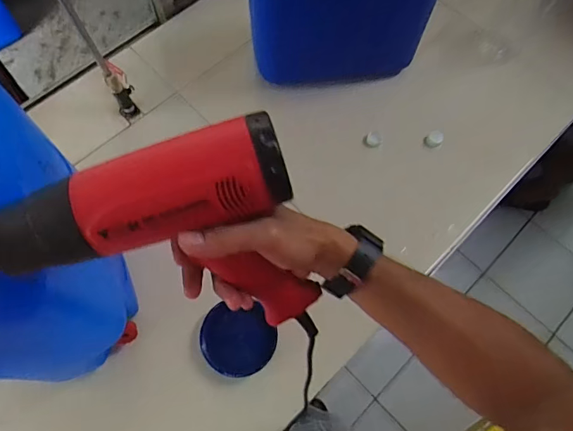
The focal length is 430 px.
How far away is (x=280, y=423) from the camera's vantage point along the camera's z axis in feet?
2.138

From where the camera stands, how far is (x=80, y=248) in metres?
0.308

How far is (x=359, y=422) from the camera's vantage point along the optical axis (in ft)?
4.669

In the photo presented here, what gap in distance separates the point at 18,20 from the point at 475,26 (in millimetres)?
2255

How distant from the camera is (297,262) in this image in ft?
1.142

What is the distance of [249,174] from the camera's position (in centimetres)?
28.9

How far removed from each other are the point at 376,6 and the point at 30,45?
6.431 feet

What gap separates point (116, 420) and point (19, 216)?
483mm

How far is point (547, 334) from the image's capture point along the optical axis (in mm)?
1530

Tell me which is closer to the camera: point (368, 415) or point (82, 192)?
point (82, 192)

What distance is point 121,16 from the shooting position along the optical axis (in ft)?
7.172

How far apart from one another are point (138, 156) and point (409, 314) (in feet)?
0.829

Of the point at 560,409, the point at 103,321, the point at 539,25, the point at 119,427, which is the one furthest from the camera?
the point at 539,25

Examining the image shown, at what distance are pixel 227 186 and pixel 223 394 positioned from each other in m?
0.478

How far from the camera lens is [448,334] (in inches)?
13.87

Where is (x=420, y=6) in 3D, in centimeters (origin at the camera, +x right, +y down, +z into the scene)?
(23.8, -36.9, 76.1)

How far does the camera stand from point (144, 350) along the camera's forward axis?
681 millimetres

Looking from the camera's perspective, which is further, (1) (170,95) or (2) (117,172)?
(1) (170,95)

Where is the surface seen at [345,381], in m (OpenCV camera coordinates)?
(0.201, 0.567, 1.458)

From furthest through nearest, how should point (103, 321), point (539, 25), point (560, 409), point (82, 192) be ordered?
1. point (539, 25)
2. point (103, 321)
3. point (560, 409)
4. point (82, 192)

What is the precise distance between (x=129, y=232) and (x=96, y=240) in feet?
0.076

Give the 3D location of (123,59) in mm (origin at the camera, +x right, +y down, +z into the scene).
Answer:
(-343, -329, 907)

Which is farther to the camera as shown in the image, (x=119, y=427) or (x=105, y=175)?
(x=119, y=427)
